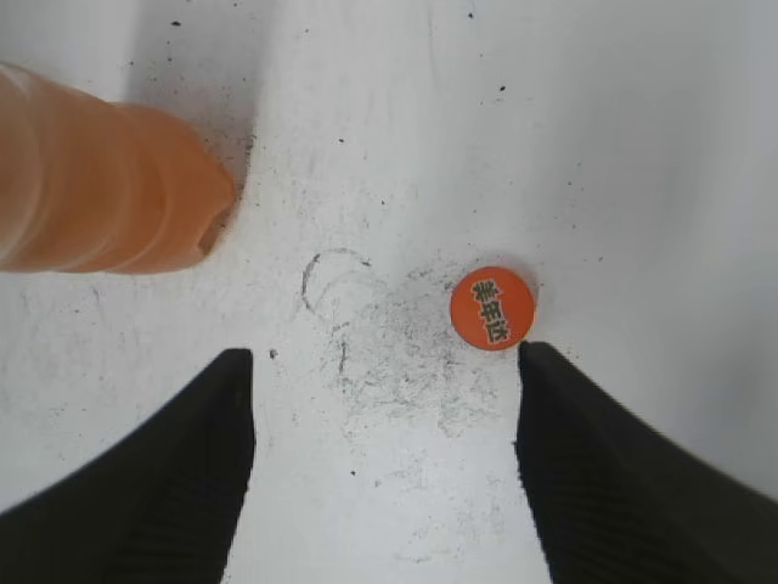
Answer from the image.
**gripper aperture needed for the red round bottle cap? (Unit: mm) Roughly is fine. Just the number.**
28

